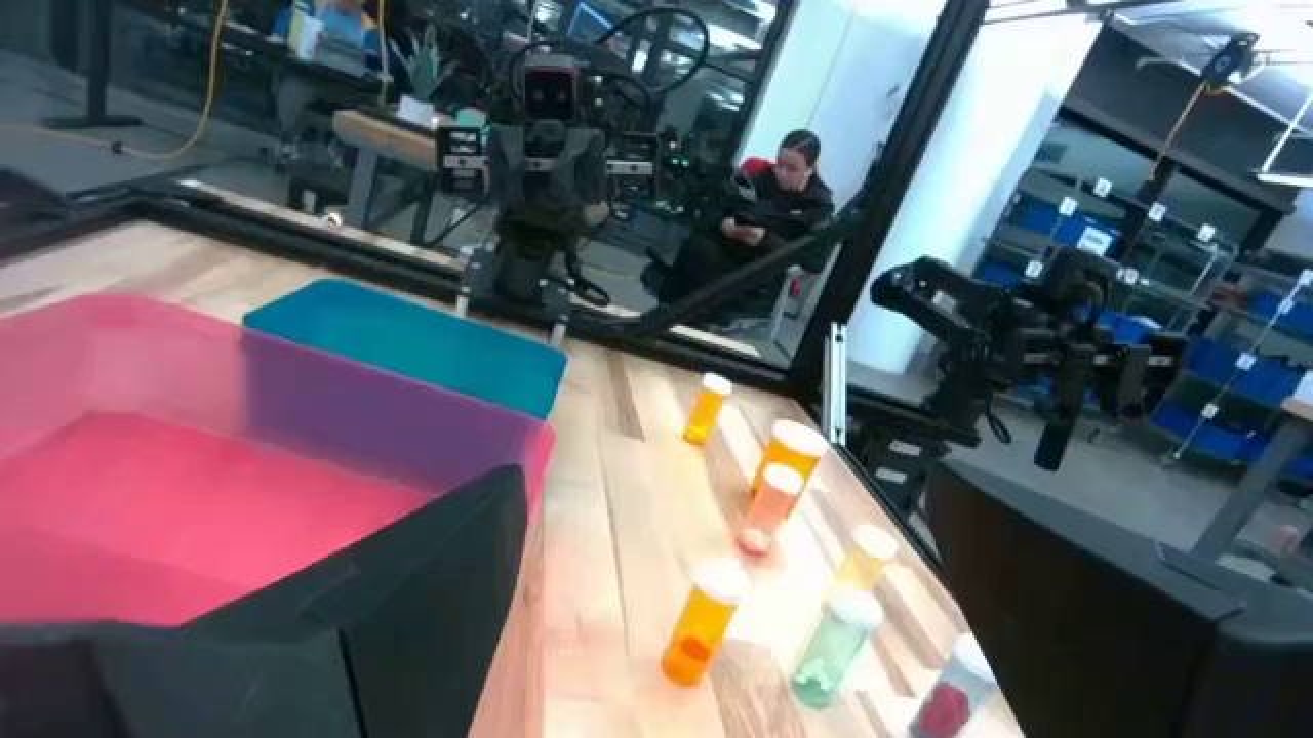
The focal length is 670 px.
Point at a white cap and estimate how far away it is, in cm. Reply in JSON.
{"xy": [723, 581], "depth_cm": 31.3}
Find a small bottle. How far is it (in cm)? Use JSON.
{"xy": [854, 613], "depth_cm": 32.9}
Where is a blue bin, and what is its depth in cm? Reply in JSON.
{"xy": [335, 316], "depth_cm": 48.9}
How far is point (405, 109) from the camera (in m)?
1.847
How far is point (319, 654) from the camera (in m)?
0.055
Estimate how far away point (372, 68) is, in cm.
310.5
